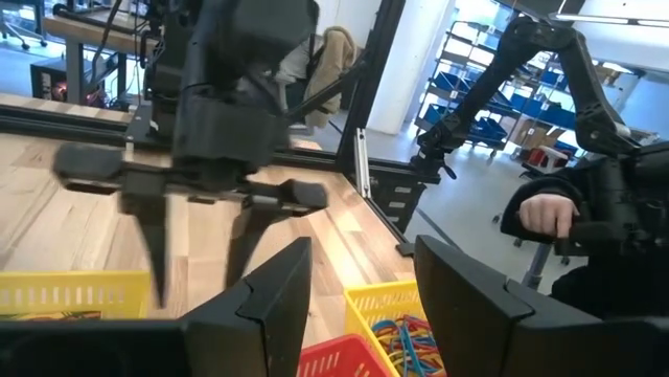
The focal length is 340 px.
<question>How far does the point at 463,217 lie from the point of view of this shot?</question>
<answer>roughly 9.9 ft</answer>
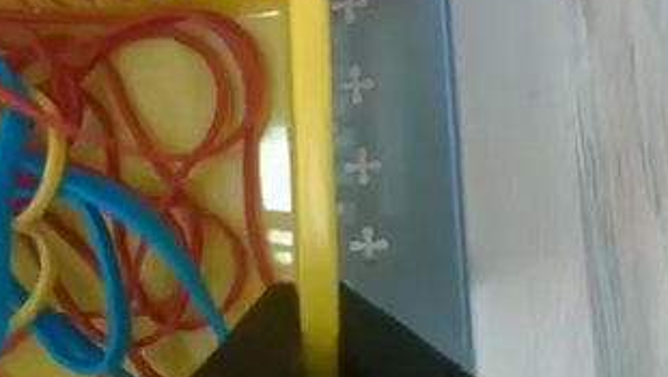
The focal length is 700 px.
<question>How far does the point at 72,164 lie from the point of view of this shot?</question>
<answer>roughly 0.5 ft</answer>
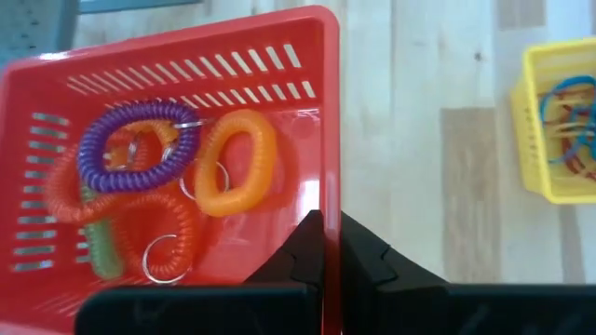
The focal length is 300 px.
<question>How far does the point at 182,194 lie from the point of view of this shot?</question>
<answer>roughly 0.6 ft</answer>
